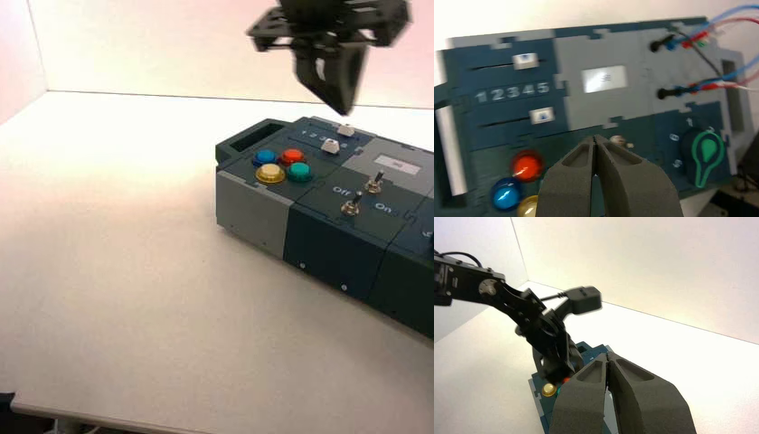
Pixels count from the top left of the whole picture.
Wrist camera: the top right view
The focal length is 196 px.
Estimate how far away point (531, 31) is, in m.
0.197
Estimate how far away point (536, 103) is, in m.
0.197
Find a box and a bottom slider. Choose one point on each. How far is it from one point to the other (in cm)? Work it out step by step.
Box: pixel (603, 58), depth ≈ 21.4 cm
Bottom slider: pixel (541, 116), depth ≈ 19.7 cm
Gap in the image plane ≈ 8.9 cm
Depth gap = 21.4 − 19.7 = 1.7 cm
Distance = √(gap in the image plane² + depth gap²) = √(8.9² + 1.7²) = 9.1 cm
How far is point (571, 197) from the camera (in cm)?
7.0
